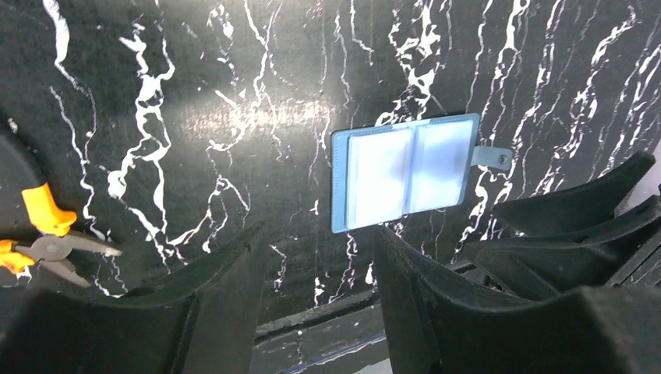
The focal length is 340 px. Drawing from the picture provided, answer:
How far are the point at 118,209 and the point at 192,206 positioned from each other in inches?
2.02

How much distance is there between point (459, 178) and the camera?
35.5cm

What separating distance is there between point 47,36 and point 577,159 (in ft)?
1.904

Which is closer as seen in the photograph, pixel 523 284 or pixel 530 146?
pixel 523 284

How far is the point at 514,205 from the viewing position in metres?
0.314

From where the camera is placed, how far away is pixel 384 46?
10.65 inches

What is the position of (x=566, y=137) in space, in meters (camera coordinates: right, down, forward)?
(0.311, -0.068, 0.428)

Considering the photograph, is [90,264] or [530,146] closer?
[90,264]

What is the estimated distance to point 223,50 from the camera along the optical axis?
225 mm

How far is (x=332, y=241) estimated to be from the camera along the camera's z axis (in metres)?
0.343

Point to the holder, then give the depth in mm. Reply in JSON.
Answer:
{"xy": [376, 178], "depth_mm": 316}

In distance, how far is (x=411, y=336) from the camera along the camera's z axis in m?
0.084

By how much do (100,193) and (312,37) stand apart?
0.186 metres

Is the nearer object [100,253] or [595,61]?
[100,253]

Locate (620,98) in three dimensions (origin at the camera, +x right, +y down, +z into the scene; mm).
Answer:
(390, -121, 438)

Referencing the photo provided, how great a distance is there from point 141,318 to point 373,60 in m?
0.265

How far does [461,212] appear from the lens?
409 mm

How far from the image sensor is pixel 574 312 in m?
0.034
